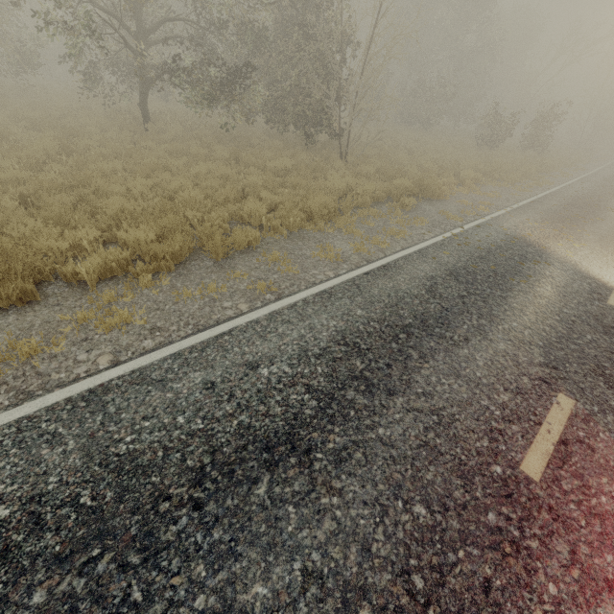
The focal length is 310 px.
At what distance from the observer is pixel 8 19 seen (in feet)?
48.9

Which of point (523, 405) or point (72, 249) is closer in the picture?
point (523, 405)

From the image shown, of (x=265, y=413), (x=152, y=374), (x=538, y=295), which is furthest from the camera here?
(x=538, y=295)

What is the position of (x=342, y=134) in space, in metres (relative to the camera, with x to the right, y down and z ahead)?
(1.72, -8.45, 15.07)

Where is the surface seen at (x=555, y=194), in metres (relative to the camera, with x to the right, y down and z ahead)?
(10.98, -4.97, 13.54)

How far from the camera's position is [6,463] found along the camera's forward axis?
103 inches

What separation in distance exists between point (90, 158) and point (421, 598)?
40.4ft

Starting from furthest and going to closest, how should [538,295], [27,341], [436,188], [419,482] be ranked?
[436,188]
[538,295]
[27,341]
[419,482]

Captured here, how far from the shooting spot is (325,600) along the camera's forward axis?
2.11 metres

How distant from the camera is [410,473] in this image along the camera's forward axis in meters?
2.87

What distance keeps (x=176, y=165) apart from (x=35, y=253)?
624cm

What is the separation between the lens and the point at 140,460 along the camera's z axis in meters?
2.73

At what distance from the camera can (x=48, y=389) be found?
338 centimetres

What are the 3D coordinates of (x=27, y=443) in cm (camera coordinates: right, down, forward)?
(-253, 124, 278)

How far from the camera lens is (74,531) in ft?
7.49

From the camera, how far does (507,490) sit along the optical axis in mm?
2836

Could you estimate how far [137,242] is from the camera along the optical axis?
5.60 m

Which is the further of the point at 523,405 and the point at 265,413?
the point at 523,405

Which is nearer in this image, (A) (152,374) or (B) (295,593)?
(B) (295,593)

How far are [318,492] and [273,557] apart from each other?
58 centimetres

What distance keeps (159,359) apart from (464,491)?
11.6ft

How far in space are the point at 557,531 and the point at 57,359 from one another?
18.0ft

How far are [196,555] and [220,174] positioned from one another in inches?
385
